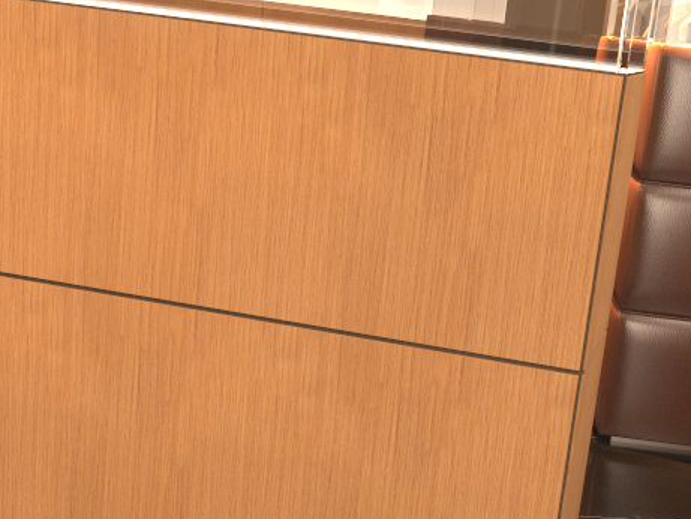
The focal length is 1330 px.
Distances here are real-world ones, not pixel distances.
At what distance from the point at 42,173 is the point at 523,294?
928 mm

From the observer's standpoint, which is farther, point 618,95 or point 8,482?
point 8,482

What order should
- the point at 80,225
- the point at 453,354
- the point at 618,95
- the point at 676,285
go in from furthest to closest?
the point at 676,285 → the point at 80,225 → the point at 453,354 → the point at 618,95

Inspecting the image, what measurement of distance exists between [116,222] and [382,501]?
714 millimetres

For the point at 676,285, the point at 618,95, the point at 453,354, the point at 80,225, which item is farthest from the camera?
the point at 676,285

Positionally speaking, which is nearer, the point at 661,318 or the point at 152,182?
the point at 152,182

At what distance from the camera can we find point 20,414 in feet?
8.61

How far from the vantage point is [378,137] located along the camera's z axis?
2.33 meters

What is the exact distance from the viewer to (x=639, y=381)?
4.92 metres

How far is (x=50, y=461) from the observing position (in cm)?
262

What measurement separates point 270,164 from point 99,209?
1.14 feet

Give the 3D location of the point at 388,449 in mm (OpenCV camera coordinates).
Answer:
(80, 347, 2415)

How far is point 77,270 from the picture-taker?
254 centimetres

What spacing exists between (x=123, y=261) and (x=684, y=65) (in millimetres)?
2812

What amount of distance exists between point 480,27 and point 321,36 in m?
0.28

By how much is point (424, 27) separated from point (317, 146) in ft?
0.92

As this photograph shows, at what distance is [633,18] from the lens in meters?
2.18

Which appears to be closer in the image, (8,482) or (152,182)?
(152,182)

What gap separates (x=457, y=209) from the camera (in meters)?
2.31

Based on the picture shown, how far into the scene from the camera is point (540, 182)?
2.26 m

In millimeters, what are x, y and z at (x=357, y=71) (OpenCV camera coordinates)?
(22, -324, 2327)

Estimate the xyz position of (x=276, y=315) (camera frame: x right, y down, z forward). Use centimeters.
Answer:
(-12, 10, 244)

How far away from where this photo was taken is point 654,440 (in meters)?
4.96
